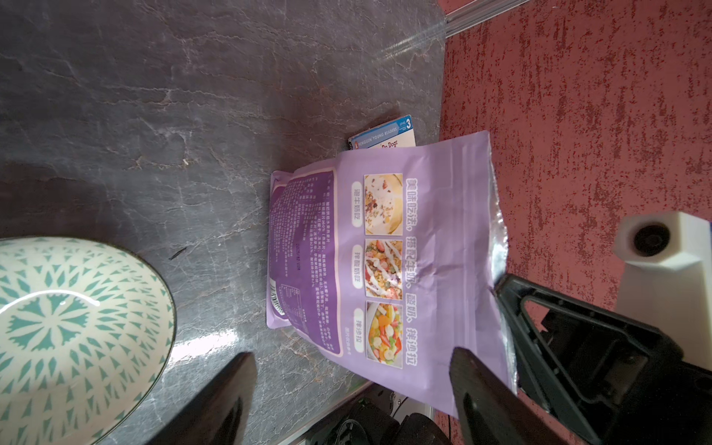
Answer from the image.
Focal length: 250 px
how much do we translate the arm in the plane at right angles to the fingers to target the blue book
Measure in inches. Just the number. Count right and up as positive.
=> (2.1, 0.8)
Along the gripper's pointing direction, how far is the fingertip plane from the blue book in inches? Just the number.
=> 14.3
